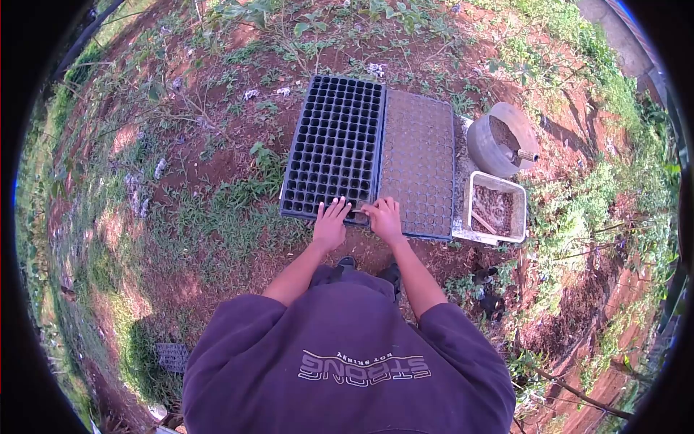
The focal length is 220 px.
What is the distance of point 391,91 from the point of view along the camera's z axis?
0.718m

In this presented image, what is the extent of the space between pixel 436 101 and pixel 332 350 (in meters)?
0.856

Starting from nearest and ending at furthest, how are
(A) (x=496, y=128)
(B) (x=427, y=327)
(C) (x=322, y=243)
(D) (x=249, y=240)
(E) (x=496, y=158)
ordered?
(B) (x=427, y=327) < (C) (x=322, y=243) < (E) (x=496, y=158) < (A) (x=496, y=128) < (D) (x=249, y=240)

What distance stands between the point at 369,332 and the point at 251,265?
1.355m

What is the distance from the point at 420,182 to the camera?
69.1 centimetres

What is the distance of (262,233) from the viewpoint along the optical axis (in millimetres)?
1398

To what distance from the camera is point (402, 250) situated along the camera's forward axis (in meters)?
0.522

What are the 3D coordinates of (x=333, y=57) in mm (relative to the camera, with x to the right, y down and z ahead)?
(-198, -1431, 1584)

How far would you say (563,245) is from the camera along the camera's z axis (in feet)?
4.102

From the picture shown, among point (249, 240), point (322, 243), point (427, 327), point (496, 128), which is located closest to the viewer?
point (427, 327)

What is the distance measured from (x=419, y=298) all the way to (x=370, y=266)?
99.4 centimetres

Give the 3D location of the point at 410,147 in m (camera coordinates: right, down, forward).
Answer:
(0.184, -0.236, 0.700)

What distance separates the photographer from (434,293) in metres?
0.406

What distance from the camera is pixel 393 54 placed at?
167.9 cm

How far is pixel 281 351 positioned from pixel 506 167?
2.617 feet

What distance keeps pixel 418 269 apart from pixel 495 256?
126.9cm

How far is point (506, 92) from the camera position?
1.665 metres

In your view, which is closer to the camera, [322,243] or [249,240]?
[322,243]

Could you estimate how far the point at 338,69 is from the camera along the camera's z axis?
1.592 m

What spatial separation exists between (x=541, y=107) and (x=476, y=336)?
9.753ft

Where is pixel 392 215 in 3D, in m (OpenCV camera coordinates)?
(0.098, -0.007, 0.587)

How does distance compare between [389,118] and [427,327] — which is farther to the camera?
[389,118]

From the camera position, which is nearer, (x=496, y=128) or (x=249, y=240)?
(x=496, y=128)
